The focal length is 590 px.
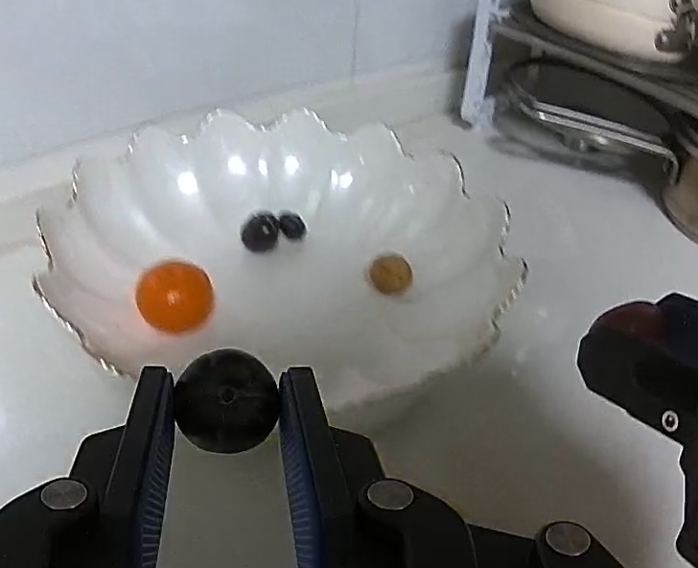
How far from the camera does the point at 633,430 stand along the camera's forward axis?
32.2 centimetres

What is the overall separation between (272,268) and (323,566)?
0.33 m

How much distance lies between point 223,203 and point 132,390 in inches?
6.43

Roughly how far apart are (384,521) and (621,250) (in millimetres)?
456

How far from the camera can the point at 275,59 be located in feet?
1.53

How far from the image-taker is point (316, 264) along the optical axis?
0.40 meters

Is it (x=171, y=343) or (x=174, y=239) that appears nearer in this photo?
(x=171, y=343)

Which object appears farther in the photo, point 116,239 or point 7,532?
point 116,239

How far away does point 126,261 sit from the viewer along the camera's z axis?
1.180 feet

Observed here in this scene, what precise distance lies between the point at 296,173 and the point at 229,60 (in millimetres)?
108

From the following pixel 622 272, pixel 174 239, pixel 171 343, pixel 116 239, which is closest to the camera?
pixel 171 343

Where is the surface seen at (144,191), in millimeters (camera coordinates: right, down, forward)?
(-139, -63, 383)

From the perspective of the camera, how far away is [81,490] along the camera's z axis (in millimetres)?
73

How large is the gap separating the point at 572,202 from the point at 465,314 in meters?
0.25

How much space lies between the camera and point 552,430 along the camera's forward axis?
31.9cm

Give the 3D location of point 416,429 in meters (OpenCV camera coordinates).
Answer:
(0.038, 0.078, 0.312)

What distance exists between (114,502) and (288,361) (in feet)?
0.84

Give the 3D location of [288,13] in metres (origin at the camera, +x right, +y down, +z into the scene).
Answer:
(-0.044, -0.220, 0.447)

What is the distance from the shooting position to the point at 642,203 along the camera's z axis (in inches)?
20.93

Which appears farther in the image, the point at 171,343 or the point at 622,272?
the point at 622,272

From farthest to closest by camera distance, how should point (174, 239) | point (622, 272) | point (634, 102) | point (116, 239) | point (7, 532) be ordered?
point (634, 102) → point (622, 272) → point (174, 239) → point (116, 239) → point (7, 532)

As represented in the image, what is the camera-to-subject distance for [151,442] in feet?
0.29

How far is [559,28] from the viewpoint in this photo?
48.4 centimetres
